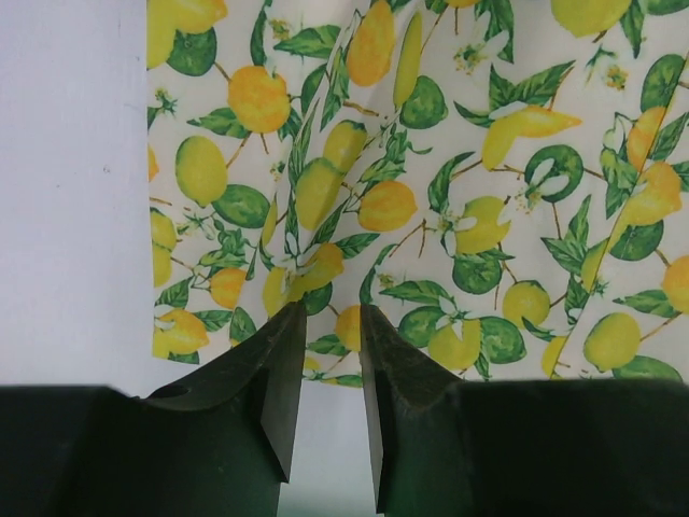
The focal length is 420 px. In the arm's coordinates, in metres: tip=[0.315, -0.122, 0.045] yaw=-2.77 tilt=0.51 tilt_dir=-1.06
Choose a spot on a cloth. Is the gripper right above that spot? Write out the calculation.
Cloth: at (463, 166)
Going straight down, the gripper lands at: (341, 266)
Offset right in the image ≈ 0.050 m
Offset up in the image ≈ 0.044 m
Image right, in the arm's axes = (cos(yaw), sin(yaw)) = (cos(-2.77), sin(-2.77)) = (-0.932, -0.363)
Image up, in the arm's axes = (-sin(yaw), cos(yaw)) = (0.363, -0.932)
Move = offset right · image right + offset up · image up = 0.050 · (-0.932, -0.363) + 0.044 · (0.363, -0.932) = (-0.031, -0.059) m
Goal = tip + move = (0.315, -0.122) + (-0.031, -0.059) = (0.284, -0.181) m
Length of the move = √((-0.031)² + (-0.059)²) = 0.067 m
Lined up (within 0.02 m)? 0.067 ≥ 0.02, so no
